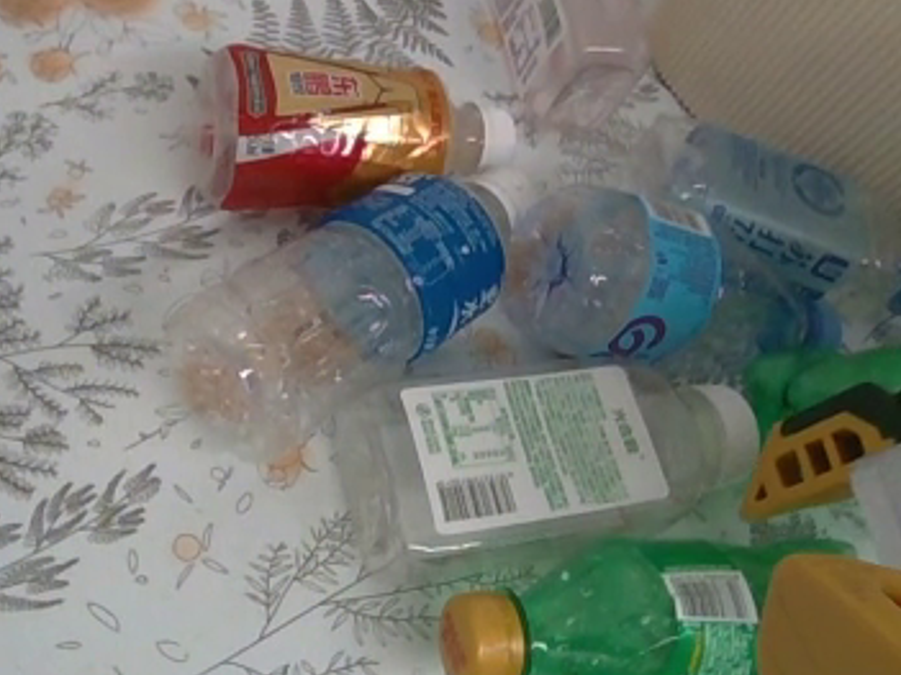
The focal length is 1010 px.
Question: In this image, how far are the gripper's fingertips from the yellow cap at [481, 632]? (in mm) No need to be exact. Say it as you would aloud.
Answer: two hundred thirty-eight millimetres

Question: Which way to the green plastic bottle at [635, 632] from the tool tip, left or right?
Answer: right

Question: how much further forward from the jaw tips to the green plastic bottle at [635, 632]
(in mm) No need to be exact. Say it as you would aloud.
Answer: one hundred sixty-one millimetres

